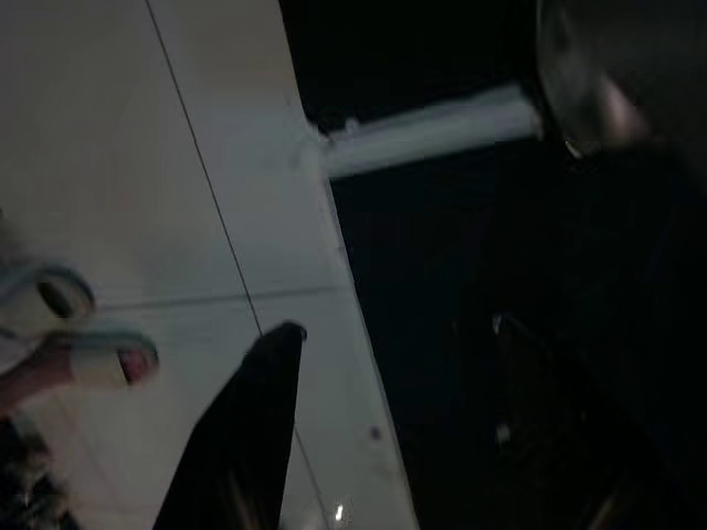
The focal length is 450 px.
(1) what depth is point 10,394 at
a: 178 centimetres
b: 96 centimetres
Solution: b: 96 centimetres
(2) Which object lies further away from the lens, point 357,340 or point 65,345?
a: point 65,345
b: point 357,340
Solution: a: point 65,345
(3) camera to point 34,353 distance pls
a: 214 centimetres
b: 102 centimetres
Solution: b: 102 centimetres
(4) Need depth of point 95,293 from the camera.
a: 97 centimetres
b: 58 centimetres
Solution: a: 97 centimetres
